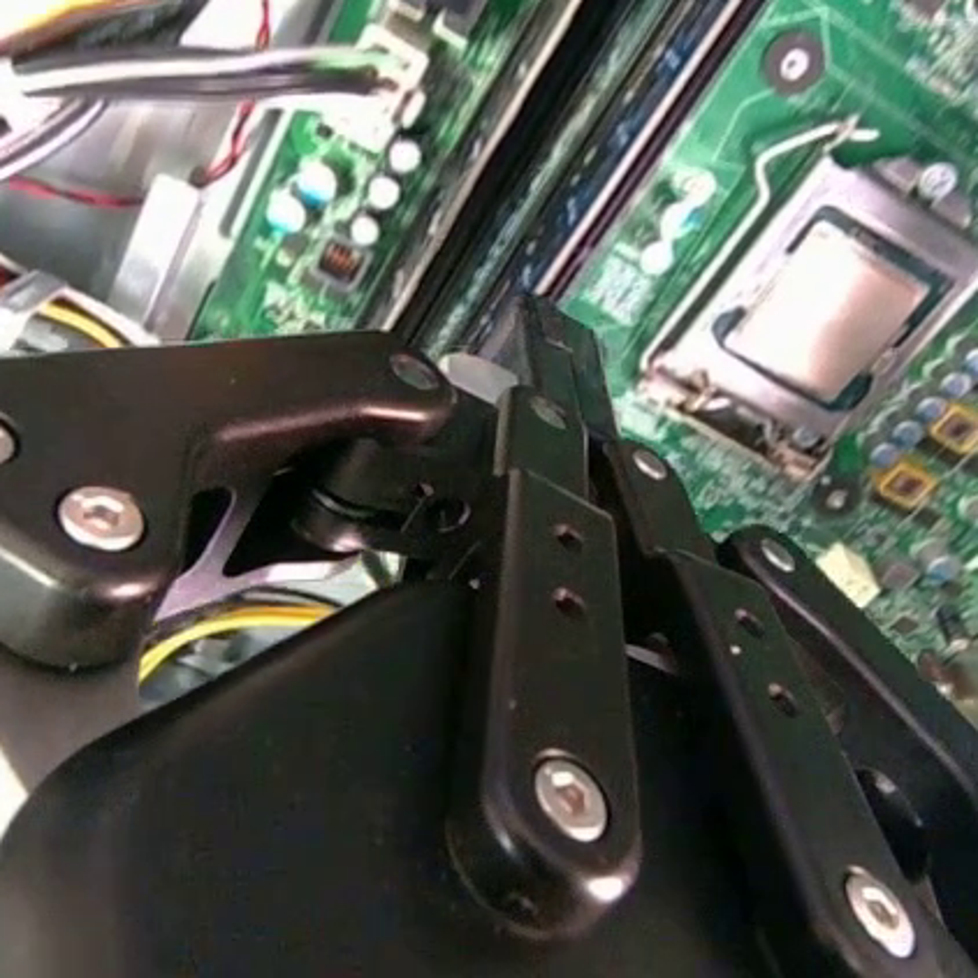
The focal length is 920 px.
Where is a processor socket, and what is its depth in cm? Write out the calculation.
Position in the image: (789, 341)
Opposite edges: (704, 426), (926, 204)
Apparent size = √((926 - 704)² + (426 - 204)²) = 314 px
Physical size ≈ 6.6 cm
Depth = focal length · physical size / apparent size = 920 · 6.6 / 314 = 19.3 cm
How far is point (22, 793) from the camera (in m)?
0.064
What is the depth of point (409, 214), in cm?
18.6
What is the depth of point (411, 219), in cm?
18.6
